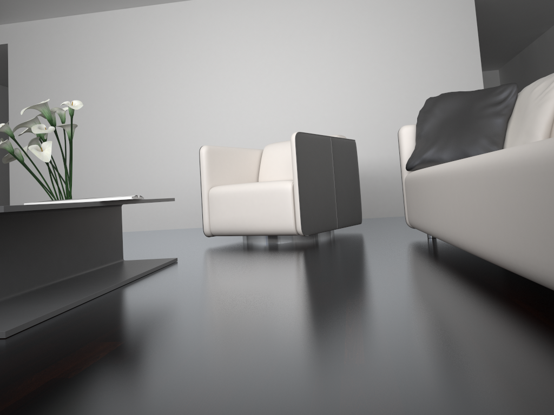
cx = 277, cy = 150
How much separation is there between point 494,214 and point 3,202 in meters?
7.68

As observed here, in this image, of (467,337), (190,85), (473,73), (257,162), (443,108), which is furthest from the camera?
(190,85)

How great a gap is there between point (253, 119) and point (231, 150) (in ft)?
5.58

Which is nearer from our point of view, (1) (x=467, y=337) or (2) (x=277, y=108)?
(1) (x=467, y=337)

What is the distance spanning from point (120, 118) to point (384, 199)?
2.99 m

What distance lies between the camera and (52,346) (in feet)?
3.42

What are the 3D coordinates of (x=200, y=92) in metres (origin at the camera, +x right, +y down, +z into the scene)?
(-0.82, -0.63, 5.17)

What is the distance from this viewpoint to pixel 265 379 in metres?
0.78

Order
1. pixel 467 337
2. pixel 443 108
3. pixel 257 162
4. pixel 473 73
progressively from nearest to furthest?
pixel 467 337
pixel 443 108
pixel 257 162
pixel 473 73

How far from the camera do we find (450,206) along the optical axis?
1704 mm

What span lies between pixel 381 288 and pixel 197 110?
4008mm

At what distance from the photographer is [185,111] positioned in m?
5.18

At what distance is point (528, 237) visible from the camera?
1.05 meters

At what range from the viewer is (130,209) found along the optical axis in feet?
17.0

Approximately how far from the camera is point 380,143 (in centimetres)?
483

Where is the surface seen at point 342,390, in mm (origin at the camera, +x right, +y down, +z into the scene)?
(98, 361, 715)

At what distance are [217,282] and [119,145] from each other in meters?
3.90

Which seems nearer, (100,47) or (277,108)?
(277,108)

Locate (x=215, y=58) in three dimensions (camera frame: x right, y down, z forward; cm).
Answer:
(-67, -100, 517)

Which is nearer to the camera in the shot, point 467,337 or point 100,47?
point 467,337

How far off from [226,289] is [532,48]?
274 inches

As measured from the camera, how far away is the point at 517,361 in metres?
0.79

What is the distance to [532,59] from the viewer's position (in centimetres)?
701
